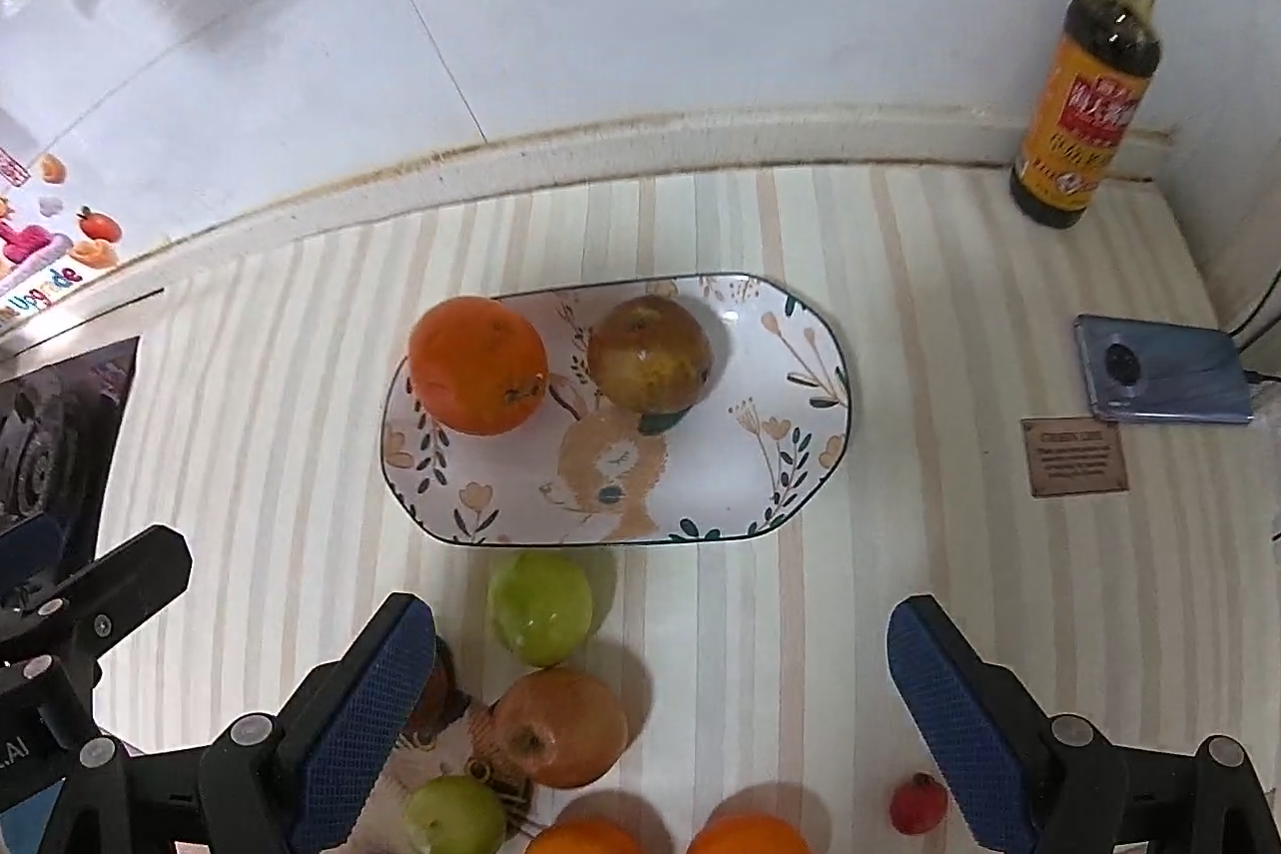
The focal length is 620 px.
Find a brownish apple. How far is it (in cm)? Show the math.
Pixel: (649, 351)
Edge pixels: (608, 312), (693, 405)
Apparent span = sqrt((693 - 608)^2 + (405 - 312)^2) = 126 px
Physical span ≈ 6.6 cm
Distance = focal length * physical span / apparent span = 620 * 6.6 / 126 = 32.5 cm
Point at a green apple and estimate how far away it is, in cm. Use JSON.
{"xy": [541, 605], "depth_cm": 28.9}
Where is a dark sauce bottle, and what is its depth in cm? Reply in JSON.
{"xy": [1095, 74], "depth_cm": 24.0}
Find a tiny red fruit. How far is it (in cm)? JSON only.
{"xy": [919, 803], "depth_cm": 24.8}
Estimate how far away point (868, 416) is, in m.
0.344
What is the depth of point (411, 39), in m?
0.310
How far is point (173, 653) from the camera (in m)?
0.361
